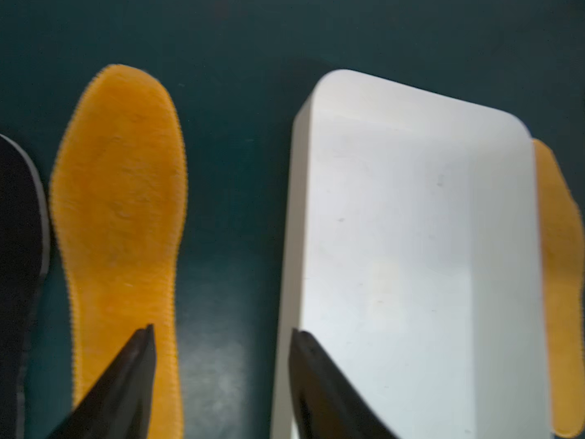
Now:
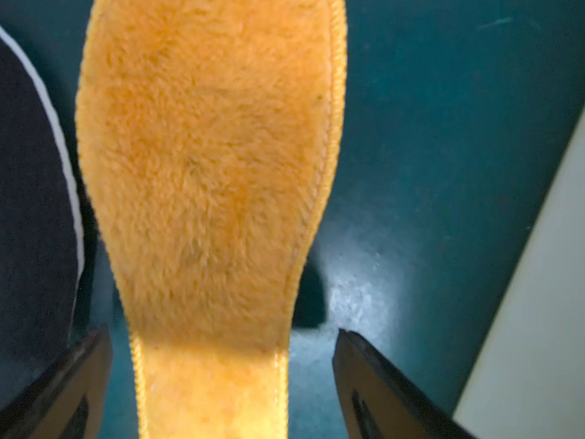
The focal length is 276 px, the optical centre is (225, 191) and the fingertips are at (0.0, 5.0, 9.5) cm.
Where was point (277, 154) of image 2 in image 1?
[156, 197]
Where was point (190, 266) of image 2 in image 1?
[111, 260]
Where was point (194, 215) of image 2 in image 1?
[114, 231]
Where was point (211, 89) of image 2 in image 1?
[125, 171]
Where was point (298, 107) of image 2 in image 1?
[164, 176]
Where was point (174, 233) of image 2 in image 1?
[102, 242]
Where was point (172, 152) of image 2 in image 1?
[102, 199]
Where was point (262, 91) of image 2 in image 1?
[146, 169]
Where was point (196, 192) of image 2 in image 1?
[115, 219]
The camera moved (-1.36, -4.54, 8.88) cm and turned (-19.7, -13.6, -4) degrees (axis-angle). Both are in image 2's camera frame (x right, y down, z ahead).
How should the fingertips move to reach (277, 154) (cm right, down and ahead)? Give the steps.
Match in image 1: (156, 197)
Lens distortion: small
With the camera's turn undone = (156, 197) rotated by (19.7, 13.6, 4) degrees = (225, 97)
Parallax in y = 97 - 154 = -57 px
Pixels from centre = 97 - 191 = -94 px
Depth = (focal length * move down - pixels from centre * move ahead) / parallax = (276 * (-4.54) - (-94) * 8.88) / (-57) = (-1253.04 - (-834.72)) / (-57) = -418.32 / (-57) = 7.3 cm
Right of the camera = (x - centre x) * depth / focal length = (277 - 225) * 7.3 / 276 = 1.4 cm
Down from the camera = (y - centre y) * depth / focal length = (154 - 191) * 7.3 / 276 = -1.0 cm
From the fingertips = (right, down, depth) - fingertips = (1.4, -1.0, 7.3) - (0.0, 5.0, 9.5) = (1.4, -6.0, -2.2) cm
Between the fingers? no
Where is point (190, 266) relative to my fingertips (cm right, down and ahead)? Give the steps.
Match in image 1: (111, 260)
Lens distortion: small
With the camera's turn undone = (111, 260) rotated by (19.7, 13.6, 4) degrees = (183, 157)
Parallax in y = 157 - 266 = -109 px
Pixels from centre = 157 - 191 = -34 px
Depth = (focal length * move down - pixels from centre * move ahead) / parallax = (276 * (-4.54) - (-34) * 8.88) / (-109) = (-1253.04 - (-301.92)) / (-109) = -951.12 / (-109) = 8.7 cm
Right of the camera ≈ -1.1 cm
Down from the camera ≈ 2.2 cm
From the fingertips = (right, down, depth) - fingertips = (-1.1, 2.2, 8.7) - (0.0, 5.0, 9.5) = (-1.1, -2.8, -0.8) cm
Between the fingers? no
